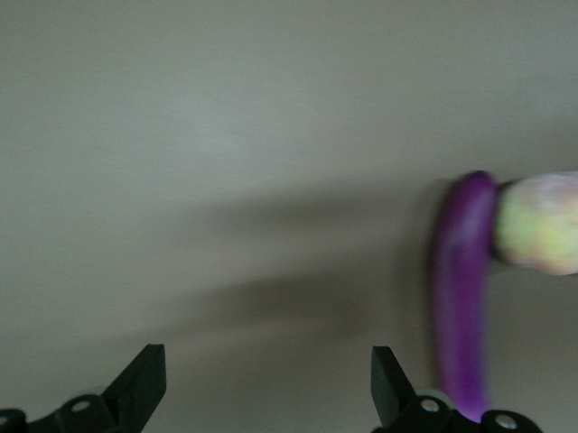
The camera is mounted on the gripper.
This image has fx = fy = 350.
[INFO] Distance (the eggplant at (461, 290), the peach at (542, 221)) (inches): 3
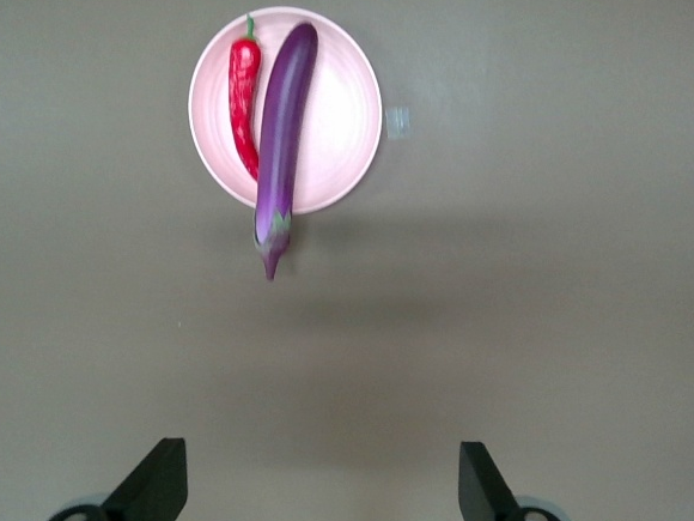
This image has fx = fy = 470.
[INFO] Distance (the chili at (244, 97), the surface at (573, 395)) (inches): 20
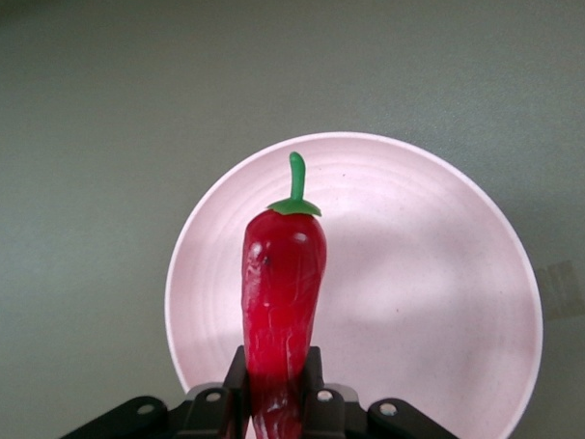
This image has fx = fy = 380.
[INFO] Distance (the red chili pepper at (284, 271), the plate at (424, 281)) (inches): 4
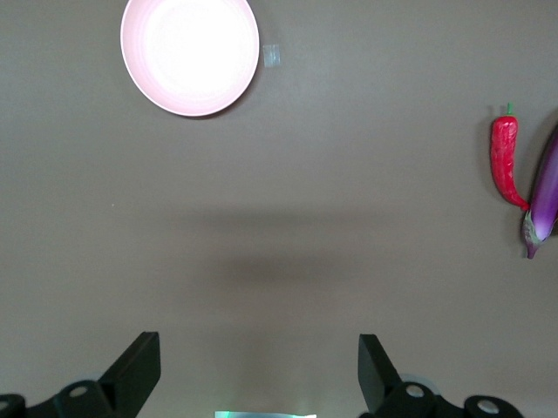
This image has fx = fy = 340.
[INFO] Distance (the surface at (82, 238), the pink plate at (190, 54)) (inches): 14
